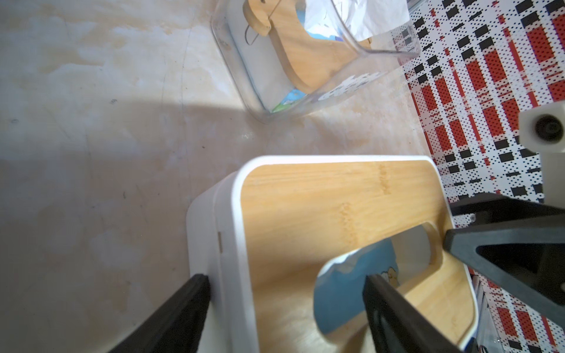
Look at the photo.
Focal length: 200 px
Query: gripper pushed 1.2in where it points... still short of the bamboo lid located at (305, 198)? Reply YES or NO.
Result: NO
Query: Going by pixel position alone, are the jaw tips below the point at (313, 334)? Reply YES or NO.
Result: NO
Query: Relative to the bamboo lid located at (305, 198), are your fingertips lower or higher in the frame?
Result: lower
